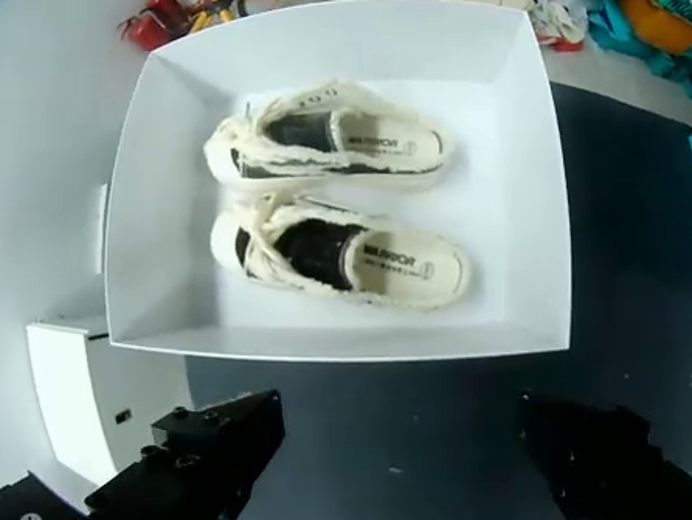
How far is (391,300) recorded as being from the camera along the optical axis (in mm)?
271

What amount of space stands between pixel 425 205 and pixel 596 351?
0.897 feet

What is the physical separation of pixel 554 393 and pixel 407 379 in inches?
7.11

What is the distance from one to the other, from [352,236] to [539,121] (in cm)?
18.5

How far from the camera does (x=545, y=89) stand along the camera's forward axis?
0.20 metres

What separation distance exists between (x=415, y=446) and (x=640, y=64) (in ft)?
6.50

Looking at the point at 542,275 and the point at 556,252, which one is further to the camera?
the point at 542,275

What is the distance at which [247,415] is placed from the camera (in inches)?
3.21

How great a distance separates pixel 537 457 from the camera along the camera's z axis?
7.3cm

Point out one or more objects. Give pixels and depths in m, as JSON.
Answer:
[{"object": "white box", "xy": [543, 196], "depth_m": 0.222}]

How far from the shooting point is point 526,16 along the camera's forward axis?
19.9cm

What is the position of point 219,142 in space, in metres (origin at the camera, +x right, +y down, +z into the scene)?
(-0.138, -0.125, 0.317)

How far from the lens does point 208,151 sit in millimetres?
330

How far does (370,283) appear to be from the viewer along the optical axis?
314 mm

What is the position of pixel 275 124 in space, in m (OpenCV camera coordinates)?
(-0.072, -0.131, 0.298)

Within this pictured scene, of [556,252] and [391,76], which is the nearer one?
[556,252]

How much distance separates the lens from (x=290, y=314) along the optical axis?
1.152 feet

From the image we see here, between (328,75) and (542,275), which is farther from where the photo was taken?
(328,75)
